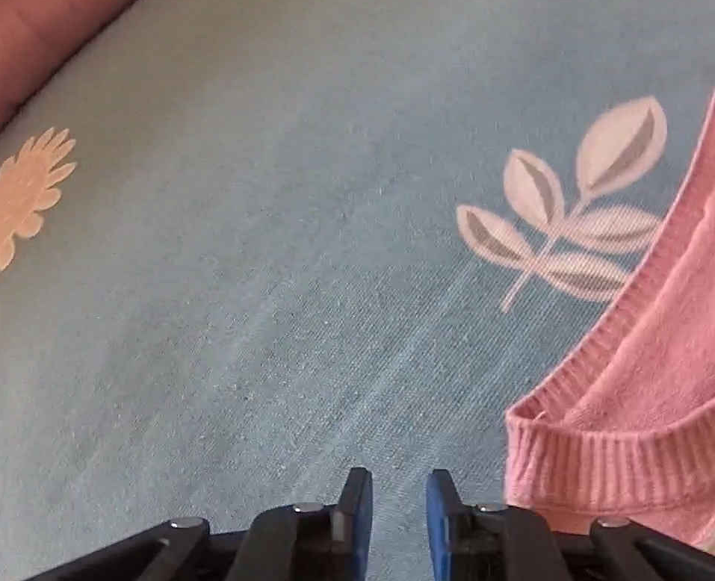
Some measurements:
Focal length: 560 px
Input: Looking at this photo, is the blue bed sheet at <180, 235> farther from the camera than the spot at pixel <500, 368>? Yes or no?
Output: Yes
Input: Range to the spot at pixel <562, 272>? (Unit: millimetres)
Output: I'd say 200 mm.
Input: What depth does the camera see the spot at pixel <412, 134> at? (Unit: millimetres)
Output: It's about 253 mm away.
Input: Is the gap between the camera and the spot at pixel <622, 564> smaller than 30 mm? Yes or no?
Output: No
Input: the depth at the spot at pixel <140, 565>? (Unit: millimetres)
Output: Approximately 79 mm.
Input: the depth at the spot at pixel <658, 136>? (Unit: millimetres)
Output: 212 mm, roughly.
